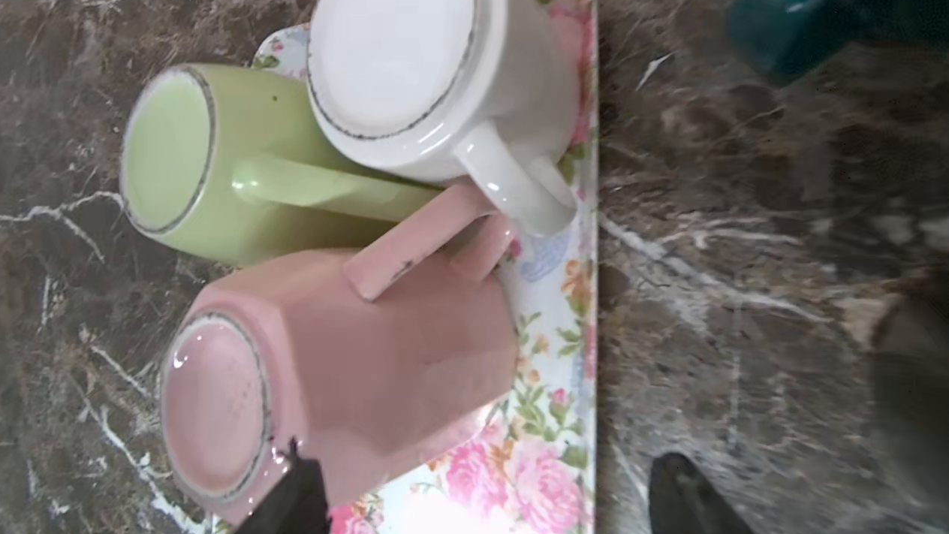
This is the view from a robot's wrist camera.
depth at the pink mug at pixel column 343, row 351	0.144 metres.
